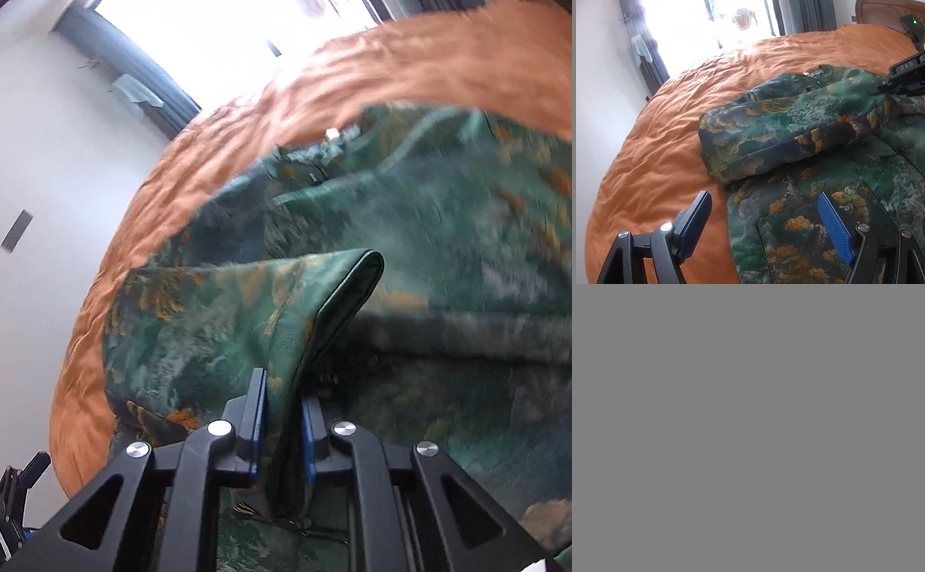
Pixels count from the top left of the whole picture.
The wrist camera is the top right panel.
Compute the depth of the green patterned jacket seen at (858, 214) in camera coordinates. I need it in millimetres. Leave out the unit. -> 133
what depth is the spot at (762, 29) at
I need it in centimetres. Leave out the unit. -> 228.3
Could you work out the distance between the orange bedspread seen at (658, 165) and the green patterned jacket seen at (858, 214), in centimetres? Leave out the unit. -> 36.9
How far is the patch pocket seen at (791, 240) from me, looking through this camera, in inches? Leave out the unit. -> 5.8
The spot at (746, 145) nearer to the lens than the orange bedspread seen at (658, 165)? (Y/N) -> Y.
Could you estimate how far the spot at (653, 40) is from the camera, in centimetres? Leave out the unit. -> 173.0
